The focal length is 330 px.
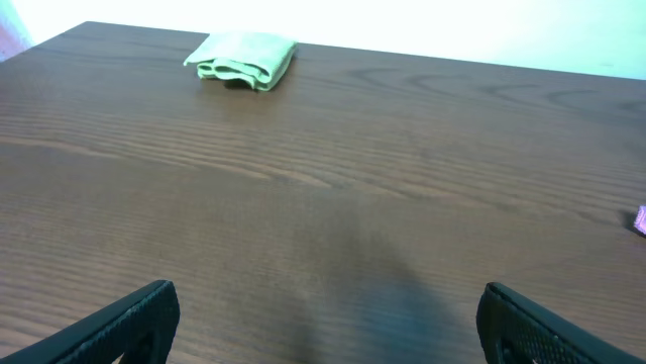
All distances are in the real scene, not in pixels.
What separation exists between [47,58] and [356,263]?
56.7cm

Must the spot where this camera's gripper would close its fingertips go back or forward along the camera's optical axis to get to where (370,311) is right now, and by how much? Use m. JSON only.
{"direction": "forward", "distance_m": 0.140}

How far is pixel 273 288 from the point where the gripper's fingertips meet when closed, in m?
0.16

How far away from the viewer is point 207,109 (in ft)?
1.36

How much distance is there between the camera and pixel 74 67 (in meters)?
0.48

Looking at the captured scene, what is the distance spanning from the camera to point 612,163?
374mm

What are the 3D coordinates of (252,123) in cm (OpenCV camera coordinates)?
(-8.8, -7.1, 39.6)

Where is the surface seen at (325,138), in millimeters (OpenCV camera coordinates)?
(0, -52, 383)

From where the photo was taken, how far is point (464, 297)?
246 millimetres

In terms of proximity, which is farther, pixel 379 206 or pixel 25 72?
pixel 25 72

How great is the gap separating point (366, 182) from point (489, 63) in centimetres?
38.8

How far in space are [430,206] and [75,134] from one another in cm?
39.3

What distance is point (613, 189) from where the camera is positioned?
0.34 metres

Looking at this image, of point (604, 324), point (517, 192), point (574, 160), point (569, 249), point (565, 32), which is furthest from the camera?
point (565, 32)

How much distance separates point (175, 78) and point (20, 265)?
1.006 feet

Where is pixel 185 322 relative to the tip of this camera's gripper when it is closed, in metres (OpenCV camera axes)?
(-0.096, 0.062, 0.129)

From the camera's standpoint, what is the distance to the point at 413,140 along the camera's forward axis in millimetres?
388

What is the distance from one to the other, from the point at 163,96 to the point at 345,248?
12.93 inches

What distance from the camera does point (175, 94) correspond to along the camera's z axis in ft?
1.43

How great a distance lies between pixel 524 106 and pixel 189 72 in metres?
0.48

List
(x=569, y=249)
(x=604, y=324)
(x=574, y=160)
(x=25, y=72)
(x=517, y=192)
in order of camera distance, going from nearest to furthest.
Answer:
(x=604, y=324) < (x=569, y=249) < (x=517, y=192) < (x=574, y=160) < (x=25, y=72)

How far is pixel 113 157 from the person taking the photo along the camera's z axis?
342 millimetres

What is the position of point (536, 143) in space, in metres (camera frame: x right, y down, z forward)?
(0.257, -0.048, 0.396)

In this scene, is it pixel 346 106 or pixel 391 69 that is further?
pixel 391 69

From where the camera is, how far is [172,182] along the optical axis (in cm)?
31.9

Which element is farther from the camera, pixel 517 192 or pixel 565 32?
pixel 565 32

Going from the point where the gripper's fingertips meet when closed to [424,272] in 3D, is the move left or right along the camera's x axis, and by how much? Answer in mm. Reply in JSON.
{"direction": "right", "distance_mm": 79}
